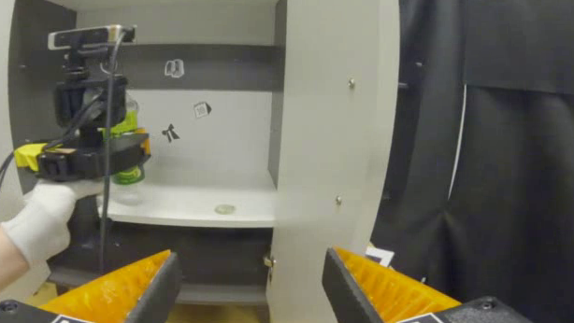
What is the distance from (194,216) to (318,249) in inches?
4.07

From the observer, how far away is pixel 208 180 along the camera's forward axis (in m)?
0.267

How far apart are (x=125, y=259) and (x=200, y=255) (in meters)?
0.076

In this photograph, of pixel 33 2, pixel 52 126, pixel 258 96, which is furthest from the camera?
pixel 258 96

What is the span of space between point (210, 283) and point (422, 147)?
376 millimetres

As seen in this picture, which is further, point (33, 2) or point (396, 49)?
point (33, 2)

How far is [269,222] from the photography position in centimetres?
20.6

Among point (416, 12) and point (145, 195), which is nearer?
point (145, 195)

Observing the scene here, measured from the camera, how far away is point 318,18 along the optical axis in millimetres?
118

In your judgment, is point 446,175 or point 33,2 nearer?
point 33,2

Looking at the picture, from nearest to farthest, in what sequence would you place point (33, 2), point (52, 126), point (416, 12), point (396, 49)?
point (396, 49) < point (33, 2) < point (52, 126) < point (416, 12)

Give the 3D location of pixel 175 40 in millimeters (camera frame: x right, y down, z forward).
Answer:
(-100, -126, 240)

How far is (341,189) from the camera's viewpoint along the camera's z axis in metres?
0.104

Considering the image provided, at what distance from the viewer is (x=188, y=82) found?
25.7 cm

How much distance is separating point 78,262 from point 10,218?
0.099m

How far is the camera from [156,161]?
275 mm

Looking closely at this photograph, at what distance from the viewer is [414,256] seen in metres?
0.522

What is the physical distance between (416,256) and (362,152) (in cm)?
53.8

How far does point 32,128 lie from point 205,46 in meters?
0.174

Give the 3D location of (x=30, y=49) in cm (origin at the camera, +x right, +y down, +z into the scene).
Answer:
(-18.8, -9.3, 14.5)

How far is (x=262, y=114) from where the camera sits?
0.926 ft

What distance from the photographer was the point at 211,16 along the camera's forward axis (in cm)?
24.0

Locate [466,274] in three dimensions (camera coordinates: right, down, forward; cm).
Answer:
(33.8, 23.9, 43.9)
